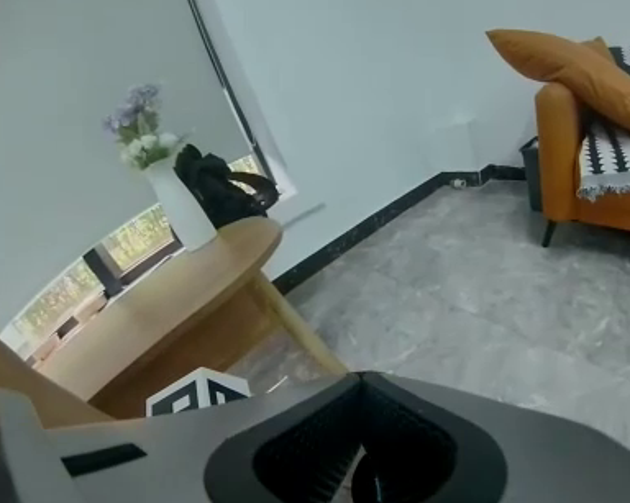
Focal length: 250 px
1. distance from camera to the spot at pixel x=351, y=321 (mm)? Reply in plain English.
Roughly 814 mm from the viewpoint.
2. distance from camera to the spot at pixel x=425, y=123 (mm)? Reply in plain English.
Roughly 1265 mm from the viewpoint.
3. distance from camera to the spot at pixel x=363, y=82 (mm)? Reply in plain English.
Roughly 1045 mm from the viewpoint.
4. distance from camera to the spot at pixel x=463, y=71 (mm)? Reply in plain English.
Roughly 994 mm from the viewpoint.
